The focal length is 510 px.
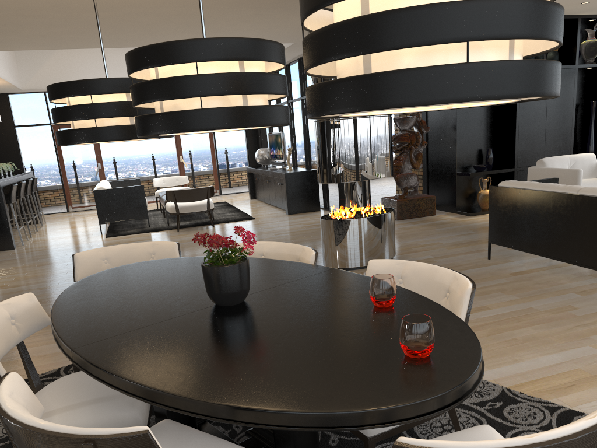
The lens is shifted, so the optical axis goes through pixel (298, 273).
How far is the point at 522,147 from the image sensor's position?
25.2 ft

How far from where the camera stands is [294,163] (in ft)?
35.7

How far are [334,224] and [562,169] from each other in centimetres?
304

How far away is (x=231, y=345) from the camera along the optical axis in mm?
1602

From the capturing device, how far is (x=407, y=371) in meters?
1.34

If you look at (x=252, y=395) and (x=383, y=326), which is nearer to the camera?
(x=252, y=395)

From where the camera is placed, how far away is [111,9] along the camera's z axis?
17.1 feet

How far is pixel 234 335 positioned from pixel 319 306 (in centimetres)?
37

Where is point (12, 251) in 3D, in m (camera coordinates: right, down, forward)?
(-4.36, -0.34, 7.84)

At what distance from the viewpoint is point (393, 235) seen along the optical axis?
18.0 ft

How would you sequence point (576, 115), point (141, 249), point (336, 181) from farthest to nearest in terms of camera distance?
point (576, 115) → point (336, 181) → point (141, 249)

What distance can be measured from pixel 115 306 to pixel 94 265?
1.15m

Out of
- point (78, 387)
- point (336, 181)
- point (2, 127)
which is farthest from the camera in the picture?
point (2, 127)

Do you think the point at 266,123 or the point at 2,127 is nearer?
the point at 266,123

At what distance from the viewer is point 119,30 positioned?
6.16 metres

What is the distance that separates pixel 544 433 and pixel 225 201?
11.2 metres

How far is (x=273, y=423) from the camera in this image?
1.21 m

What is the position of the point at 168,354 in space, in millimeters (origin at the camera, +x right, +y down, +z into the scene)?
(-396, 248, 1566)

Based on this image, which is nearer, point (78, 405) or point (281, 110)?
point (281, 110)

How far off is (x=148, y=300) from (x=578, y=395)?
2.15m

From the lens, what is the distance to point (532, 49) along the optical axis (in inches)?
46.4

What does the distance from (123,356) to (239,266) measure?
0.55 m

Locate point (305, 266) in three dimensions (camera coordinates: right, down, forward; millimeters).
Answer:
(35, -34, 2479)
